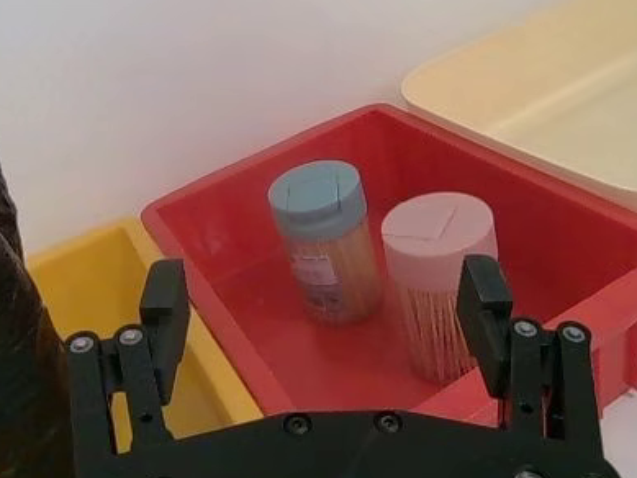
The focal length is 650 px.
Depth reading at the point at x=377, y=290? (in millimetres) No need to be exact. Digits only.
352
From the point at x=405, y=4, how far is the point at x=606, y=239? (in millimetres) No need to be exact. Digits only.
283
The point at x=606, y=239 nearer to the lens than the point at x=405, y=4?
yes
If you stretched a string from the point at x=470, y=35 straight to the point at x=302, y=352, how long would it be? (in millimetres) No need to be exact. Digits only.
327
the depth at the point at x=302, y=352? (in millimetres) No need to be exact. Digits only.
342
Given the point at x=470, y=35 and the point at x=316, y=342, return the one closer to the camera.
point at x=316, y=342
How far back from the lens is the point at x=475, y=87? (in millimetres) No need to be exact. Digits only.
525
